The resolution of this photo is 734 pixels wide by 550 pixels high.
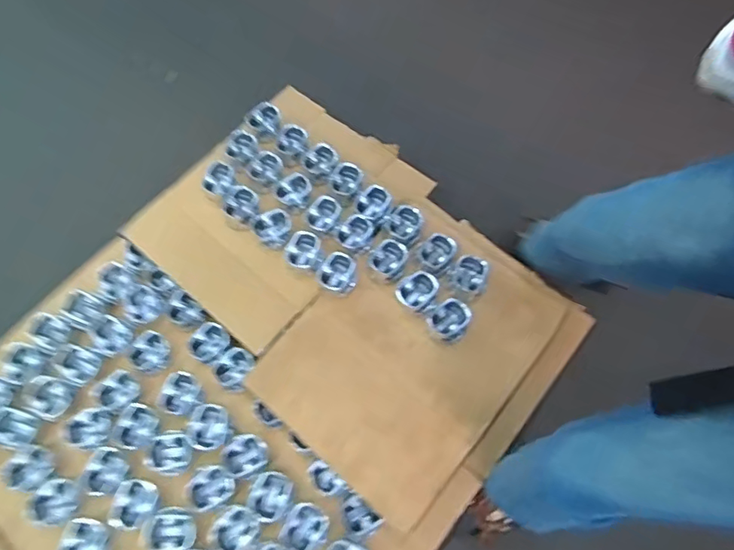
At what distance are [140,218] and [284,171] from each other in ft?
1.05

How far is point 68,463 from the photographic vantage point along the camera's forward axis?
0.87 meters

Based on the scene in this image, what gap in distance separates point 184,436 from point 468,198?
82.3 centimetres

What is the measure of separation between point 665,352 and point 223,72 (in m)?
1.01

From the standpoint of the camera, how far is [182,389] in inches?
36.76

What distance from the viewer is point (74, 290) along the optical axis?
3.107 ft

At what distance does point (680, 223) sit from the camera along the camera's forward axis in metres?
0.60

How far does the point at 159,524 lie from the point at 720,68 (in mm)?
983

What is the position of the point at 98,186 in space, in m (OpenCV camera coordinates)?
(-0.551, -0.182, 0.981)

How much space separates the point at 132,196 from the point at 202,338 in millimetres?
345

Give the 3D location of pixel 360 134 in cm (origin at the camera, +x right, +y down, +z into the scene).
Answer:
(-2.0, -33.4, 120.4)

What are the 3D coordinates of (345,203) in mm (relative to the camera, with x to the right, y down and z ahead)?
(-48, -152, 1077)

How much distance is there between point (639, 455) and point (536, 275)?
0.55m

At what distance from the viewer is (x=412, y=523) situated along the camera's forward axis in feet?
2.85

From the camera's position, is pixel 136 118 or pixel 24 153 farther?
pixel 136 118

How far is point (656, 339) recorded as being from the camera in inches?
41.34

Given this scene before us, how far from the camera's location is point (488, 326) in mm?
1013

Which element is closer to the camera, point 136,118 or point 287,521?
point 287,521

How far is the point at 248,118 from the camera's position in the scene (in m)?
1.07

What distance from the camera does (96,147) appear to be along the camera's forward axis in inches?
37.69

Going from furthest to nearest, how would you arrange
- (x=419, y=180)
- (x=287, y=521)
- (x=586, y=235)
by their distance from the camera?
(x=419, y=180)
(x=287, y=521)
(x=586, y=235)

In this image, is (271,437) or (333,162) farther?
(333,162)

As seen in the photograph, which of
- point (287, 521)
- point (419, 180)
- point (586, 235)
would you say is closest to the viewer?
point (586, 235)
